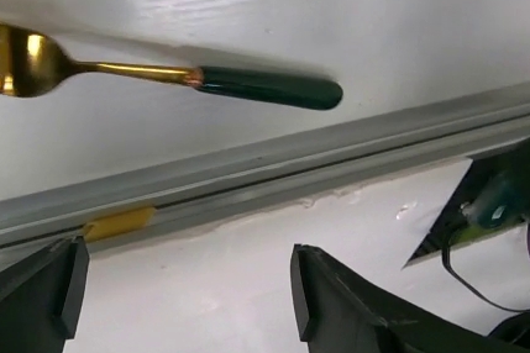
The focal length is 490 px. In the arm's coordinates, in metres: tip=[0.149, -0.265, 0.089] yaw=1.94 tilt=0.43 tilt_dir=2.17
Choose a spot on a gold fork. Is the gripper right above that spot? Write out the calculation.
Gold fork: at (108, 70)
Where the gripper would land: (113, 112)
Offset right in the picture ≈ -0.003 m
Offset up in the picture ≈ 0.027 m
Picture right, in the arm's axes = (cos(yaw), sin(yaw)) = (cos(1.94), sin(1.94)) = (-0.361, 0.933)
Picture up, in the arm's axes = (-sin(yaw), cos(yaw)) = (-0.933, -0.361)
Move = offset right × picture right + offset up × picture up = -0.003 × (-0.361, 0.933) + 0.027 × (-0.933, -0.361) = (-0.024, -0.013) m
New position = tip + move = (0.149, -0.265) + (-0.024, -0.013) = (0.125, -0.278) m
Length of the move = √((-0.024)² + (-0.013)²) = 0.027 m
Lined up (within 0.02 m)? 0.027 ≥ 0.02, so no
